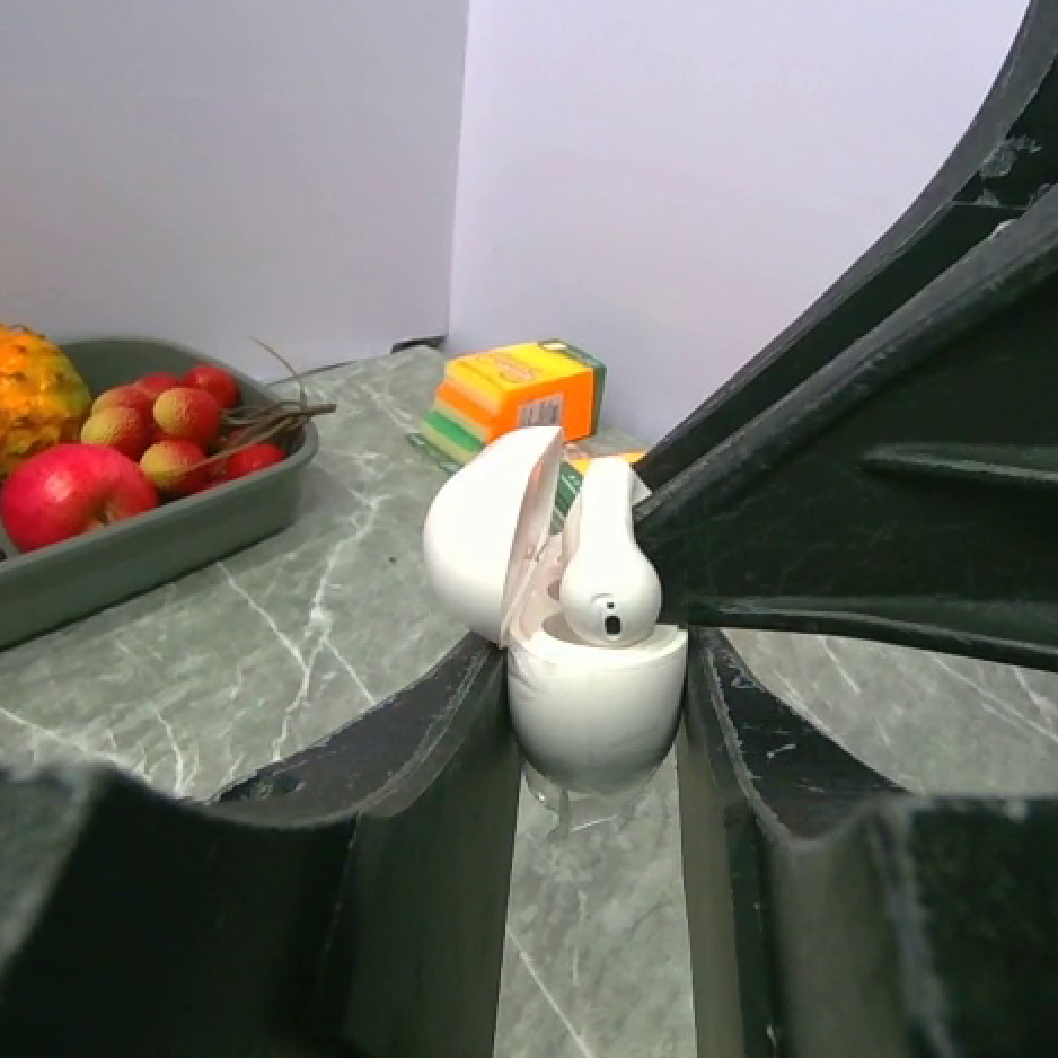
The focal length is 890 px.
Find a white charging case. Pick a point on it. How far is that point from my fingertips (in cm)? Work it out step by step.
Where the fingertips would meet: at (607, 627), depth ≈ 14.9 cm
White charging case: at (592, 709), depth ≈ 11.0 cm
Ahead = object depth − fingertip depth = 11.0 − 14.9 = -3.9 cm
Right of the fingertips ≈ 0.0 cm
Down from the fingertips ≈ 0.5 cm
Distance = √(ahead² + right² + down²) = √((-3.9)² + 0.0² + 0.5²) = 3.9 cm
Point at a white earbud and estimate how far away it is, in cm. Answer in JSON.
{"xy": [607, 585], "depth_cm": 11.0}
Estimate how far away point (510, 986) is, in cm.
36.7
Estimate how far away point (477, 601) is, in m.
0.112
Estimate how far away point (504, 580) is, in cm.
11.1
